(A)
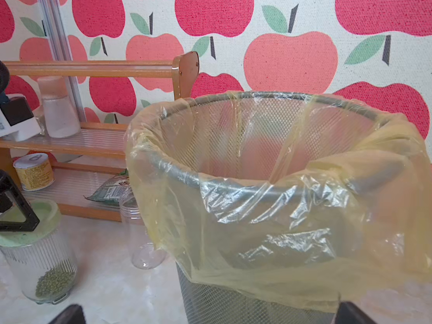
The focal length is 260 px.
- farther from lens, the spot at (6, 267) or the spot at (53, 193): The spot at (53, 193).
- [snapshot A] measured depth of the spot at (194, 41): 24.6in.
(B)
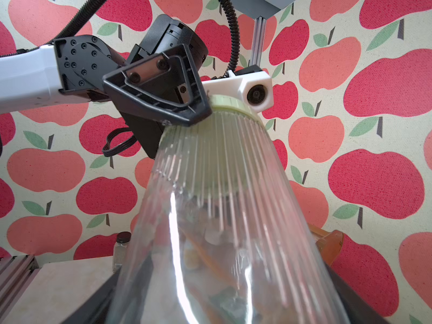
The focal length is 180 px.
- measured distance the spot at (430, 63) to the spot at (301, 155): 13.1in.
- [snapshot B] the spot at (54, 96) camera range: 8.0in.
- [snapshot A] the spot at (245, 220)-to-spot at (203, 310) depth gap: 4.5in.
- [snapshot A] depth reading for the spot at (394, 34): 18.5in.
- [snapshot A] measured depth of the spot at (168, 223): 7.8in.
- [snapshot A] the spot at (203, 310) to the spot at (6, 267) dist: 16.0in.
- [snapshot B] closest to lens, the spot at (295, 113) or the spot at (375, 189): The spot at (375, 189).
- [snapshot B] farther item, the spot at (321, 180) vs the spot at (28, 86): The spot at (321, 180).
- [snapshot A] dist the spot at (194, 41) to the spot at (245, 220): 22.1in.
